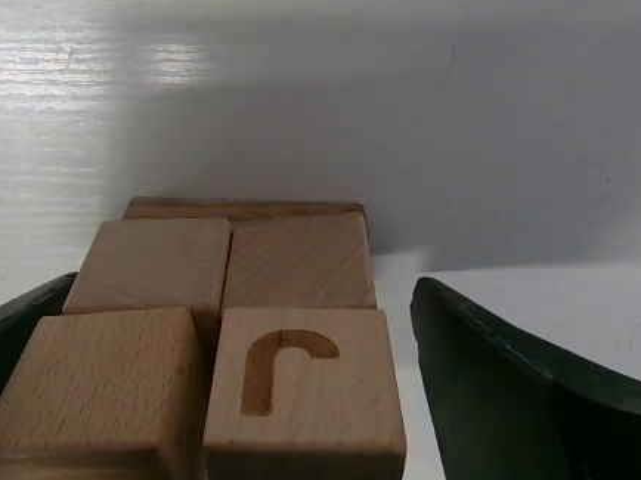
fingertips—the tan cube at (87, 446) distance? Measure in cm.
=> 6.9 cm.
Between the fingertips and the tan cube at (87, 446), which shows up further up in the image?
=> The fingertips.
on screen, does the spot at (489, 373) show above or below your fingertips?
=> Below.
